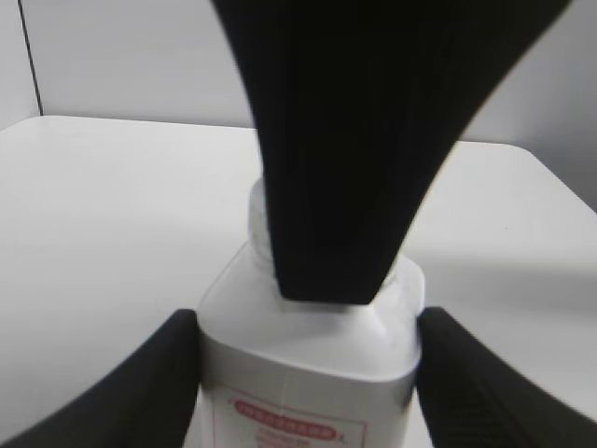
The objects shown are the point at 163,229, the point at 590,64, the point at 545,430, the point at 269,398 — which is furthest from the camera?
the point at 590,64

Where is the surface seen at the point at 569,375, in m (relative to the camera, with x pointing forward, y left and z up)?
(0.264, -0.154, -0.095)

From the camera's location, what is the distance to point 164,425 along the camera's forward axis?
0.093 meters

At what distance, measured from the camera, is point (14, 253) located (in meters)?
0.334

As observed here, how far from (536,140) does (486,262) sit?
0.280 m

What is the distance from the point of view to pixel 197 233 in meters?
0.364

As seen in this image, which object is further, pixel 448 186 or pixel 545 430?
pixel 448 186

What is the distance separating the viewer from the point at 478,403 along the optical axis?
83mm

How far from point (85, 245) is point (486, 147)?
18.23 inches

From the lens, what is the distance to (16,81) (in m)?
0.539

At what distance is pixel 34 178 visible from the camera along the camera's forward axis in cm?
43.8

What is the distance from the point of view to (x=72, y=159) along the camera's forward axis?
18.86 inches

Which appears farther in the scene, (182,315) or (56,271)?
(56,271)

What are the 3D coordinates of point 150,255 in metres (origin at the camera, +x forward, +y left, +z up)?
(0.337, 0.108, -0.034)

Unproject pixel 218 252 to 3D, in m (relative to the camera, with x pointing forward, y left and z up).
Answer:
(0.343, 0.060, -0.033)

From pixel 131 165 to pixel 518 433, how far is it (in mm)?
455

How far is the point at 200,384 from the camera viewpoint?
116 millimetres

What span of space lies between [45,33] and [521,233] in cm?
54.9

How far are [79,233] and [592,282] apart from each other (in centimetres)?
38.7

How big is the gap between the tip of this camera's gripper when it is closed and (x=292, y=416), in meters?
0.023

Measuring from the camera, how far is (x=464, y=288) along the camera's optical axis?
32.7cm

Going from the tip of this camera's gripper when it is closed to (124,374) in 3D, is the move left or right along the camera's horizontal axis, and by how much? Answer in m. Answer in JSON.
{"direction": "left", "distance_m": 0.036}

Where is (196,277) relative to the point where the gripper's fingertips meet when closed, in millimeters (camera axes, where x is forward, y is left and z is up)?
(197, 73, -12)

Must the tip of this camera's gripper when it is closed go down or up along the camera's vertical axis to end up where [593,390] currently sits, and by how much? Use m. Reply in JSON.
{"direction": "down", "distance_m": 0.065}

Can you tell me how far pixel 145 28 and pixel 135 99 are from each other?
0.087 metres

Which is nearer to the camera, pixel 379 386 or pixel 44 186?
pixel 379 386

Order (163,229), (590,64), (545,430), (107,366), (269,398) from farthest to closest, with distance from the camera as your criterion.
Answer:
1. (590,64)
2. (163,229)
3. (107,366)
4. (269,398)
5. (545,430)
